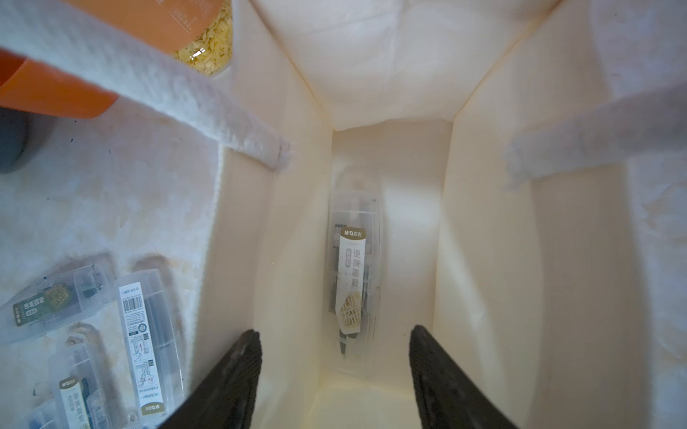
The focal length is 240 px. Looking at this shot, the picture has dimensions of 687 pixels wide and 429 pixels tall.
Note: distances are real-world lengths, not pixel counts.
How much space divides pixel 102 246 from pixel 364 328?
0.277 metres

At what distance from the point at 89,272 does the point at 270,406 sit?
0.241 meters

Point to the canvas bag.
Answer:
(484, 222)

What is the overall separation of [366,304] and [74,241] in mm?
311

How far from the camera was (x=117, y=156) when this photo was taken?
25.3cm

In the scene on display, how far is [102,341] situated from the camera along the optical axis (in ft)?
0.805

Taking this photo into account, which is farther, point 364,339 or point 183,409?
point 364,339

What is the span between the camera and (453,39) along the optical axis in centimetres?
9.9

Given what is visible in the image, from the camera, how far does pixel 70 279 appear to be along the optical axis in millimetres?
234

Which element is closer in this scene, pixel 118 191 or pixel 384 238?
pixel 384 238

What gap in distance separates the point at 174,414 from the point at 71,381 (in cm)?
28.7

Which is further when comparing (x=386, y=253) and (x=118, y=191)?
(x=118, y=191)

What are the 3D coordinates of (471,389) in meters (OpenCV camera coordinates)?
(0.036, 0.045, 0.064)

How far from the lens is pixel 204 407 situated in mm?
60

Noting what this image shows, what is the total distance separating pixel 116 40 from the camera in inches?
2.08

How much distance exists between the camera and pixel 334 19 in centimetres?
9.1

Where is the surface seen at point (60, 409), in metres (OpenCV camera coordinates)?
(-0.262, 0.178, 0.229)

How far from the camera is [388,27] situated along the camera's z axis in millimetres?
96
